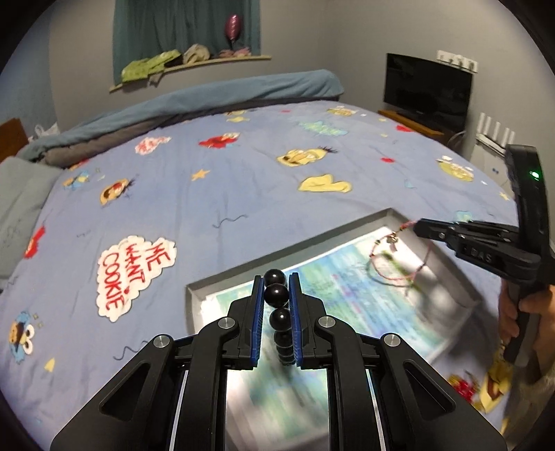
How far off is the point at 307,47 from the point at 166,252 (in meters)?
2.52

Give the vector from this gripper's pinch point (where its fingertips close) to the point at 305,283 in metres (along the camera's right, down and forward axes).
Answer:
(0.033, 0.029, 0.112)

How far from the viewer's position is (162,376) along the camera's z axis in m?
0.04

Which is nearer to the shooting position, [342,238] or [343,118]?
[342,238]

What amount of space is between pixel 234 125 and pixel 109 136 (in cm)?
59.0

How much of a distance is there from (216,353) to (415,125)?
154.0 cm

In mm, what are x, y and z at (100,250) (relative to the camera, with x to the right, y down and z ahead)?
(-316, 37, 285)

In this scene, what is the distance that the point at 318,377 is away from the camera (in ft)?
0.54

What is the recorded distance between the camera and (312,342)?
0.07m

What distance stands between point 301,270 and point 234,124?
66.5 centimetres

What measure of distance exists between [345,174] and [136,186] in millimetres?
486

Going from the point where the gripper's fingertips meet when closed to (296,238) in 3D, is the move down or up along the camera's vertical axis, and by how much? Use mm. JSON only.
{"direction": "up", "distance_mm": 22}

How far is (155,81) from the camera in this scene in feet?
4.42

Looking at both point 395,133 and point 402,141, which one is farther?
point 395,133

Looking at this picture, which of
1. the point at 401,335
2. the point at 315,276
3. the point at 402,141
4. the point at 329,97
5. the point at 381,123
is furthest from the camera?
the point at 329,97

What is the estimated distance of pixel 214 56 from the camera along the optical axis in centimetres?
168.0

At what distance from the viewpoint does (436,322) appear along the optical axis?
0.18 meters

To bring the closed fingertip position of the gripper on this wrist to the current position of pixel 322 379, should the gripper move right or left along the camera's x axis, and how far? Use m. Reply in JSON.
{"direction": "right", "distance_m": 0.043}

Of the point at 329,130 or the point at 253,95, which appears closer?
the point at 329,130

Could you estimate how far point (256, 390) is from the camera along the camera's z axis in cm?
15.7

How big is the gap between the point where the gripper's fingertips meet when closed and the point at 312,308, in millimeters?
49

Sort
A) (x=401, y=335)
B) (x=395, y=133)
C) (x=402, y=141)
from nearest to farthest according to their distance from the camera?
(x=401, y=335)
(x=402, y=141)
(x=395, y=133)

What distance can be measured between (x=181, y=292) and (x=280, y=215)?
0.608 feet

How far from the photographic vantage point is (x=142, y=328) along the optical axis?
0.20 metres

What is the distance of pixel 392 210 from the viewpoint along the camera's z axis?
10.84 inches

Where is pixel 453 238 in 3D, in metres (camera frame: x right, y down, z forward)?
(0.153, 0.007, 0.139)

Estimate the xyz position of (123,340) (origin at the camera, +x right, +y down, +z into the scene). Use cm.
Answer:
(-18.5, 13.4, 18.2)
